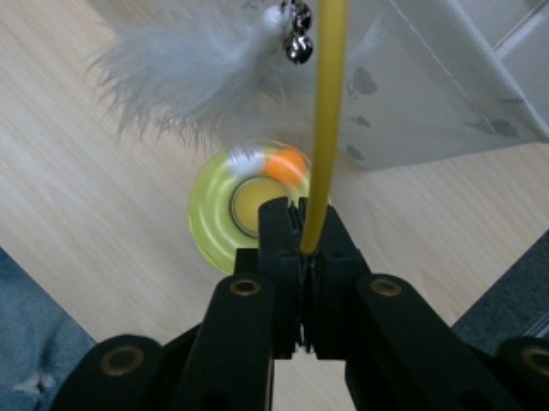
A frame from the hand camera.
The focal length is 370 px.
At what distance from the camera does the large white fabric box at column 446, row 77 appear?
Answer:
16.4 centimetres
What is the distance between the spot at pixel column 71, row 122 and the spot at pixel column 174, row 139, measured point to point?
Answer:
8.8 centimetres
If I drew a straight line from the large white fabric box at column 446, row 77 to the spot at pixel column 368, row 107, how long would it be?
Answer:
7.5 centimetres
how about the spot at pixel column 120, row 206, is it farther than 60 centimetres from the camera
Answer:
No
Can you estimate how far the spot at pixel column 404, row 185 is from the spot at pixel column 120, row 206?
Answer:
25.2 centimetres
What's farther from the viewpoint: the spot at pixel column 368, row 107 or the spot at pixel column 174, row 139?
Answer:
The spot at pixel column 174, row 139
How far into the scene is the spot at pixel column 71, row 122, counting from the camera?
Answer:
30.9 centimetres
